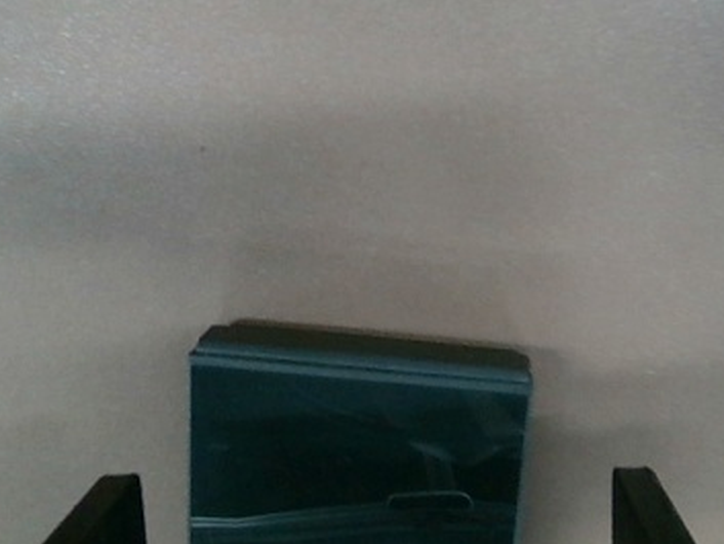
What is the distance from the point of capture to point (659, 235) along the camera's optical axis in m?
0.163

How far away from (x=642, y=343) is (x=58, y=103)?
0.138m

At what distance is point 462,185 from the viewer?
167 mm

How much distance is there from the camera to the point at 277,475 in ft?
0.572

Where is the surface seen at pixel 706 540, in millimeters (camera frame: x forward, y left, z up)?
(180, -78, -61)

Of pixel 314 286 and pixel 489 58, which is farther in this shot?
pixel 314 286

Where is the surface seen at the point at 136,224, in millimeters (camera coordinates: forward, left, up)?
(182, 50, 11)

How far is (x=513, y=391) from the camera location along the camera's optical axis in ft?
0.528

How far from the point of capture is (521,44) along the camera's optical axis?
15.7cm

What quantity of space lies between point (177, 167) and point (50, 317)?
4.8 cm

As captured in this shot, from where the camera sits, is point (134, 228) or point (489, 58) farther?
point (134, 228)

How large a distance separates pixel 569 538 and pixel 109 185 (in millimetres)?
132

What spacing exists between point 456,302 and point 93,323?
0.084 m

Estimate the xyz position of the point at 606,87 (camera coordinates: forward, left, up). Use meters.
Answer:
(0.156, -0.050, 0.038)

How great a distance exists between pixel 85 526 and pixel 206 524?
0.047 m

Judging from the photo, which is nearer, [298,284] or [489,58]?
[489,58]

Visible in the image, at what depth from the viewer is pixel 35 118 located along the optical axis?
179 millimetres

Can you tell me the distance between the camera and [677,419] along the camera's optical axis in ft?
0.568

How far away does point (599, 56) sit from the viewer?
6.10 inches

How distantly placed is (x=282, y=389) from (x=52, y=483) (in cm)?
7.3

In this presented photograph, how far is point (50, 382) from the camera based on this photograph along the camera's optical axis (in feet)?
0.643
